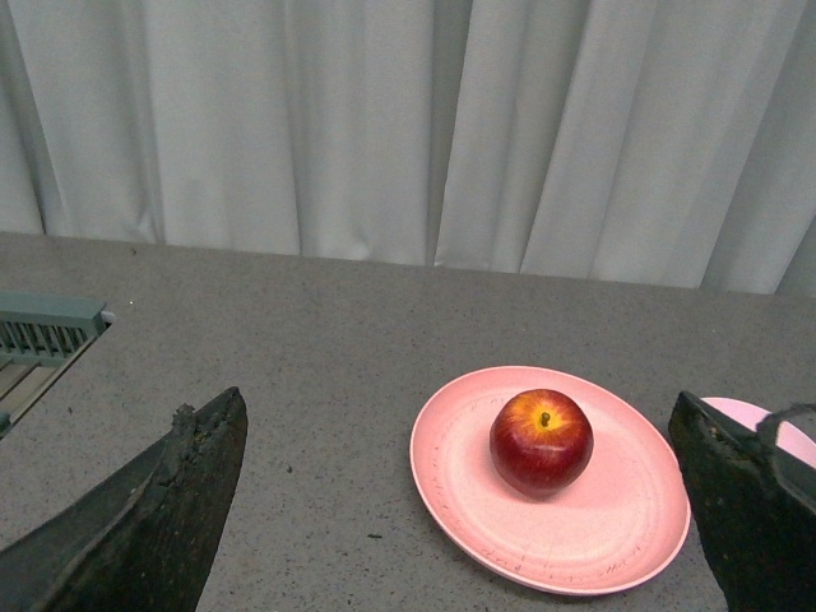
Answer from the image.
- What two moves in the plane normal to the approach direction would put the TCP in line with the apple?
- 92 mm to the right, then 207 mm down
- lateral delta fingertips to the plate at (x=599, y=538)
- 137 mm to the right
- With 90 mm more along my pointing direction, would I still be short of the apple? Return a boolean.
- true
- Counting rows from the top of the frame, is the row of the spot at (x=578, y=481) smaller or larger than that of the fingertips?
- larger
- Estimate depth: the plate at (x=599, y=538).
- roughly 385 mm
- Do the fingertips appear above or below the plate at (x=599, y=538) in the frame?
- above
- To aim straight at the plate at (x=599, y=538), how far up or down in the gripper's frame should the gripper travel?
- 274 mm down
